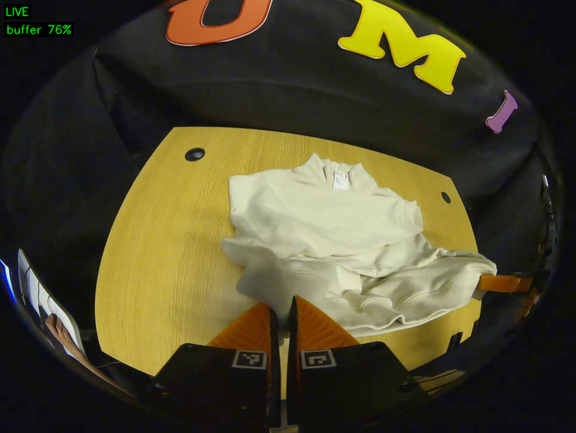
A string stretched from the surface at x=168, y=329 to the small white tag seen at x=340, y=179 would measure 41.6 centimeters.
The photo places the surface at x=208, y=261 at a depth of 26.0 centimeters.
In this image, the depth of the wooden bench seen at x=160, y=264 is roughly 24.4 centimeters.
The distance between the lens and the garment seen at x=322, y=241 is 27.0 centimeters.
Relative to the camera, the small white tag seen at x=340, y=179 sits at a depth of 35.6 centimeters.
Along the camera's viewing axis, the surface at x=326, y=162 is 36.6 centimeters out.
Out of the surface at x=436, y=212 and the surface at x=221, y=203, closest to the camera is the surface at x=221, y=203.
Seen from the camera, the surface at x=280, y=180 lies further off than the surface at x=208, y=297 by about 9.2 centimeters.
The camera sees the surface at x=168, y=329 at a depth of 19.1 centimeters.
